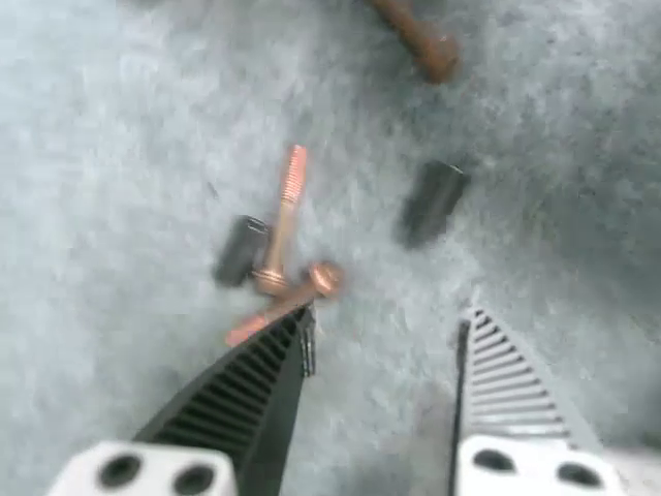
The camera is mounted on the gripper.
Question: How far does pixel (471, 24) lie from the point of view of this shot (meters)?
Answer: roughly 0.207 m

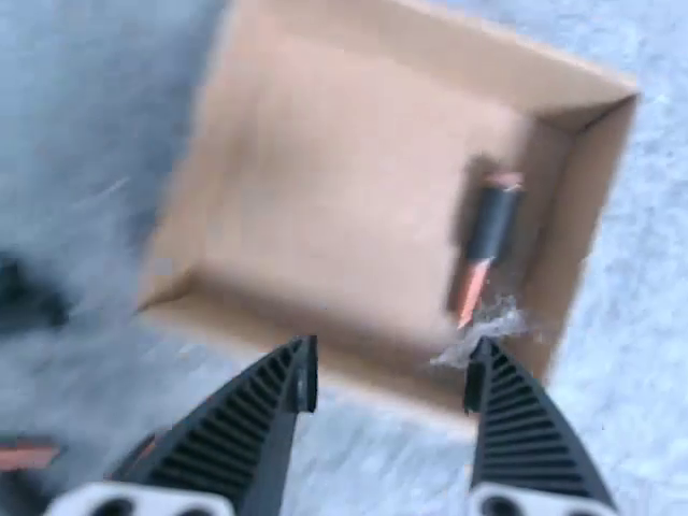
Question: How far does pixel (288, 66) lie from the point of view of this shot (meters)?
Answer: roughly 0.230 m

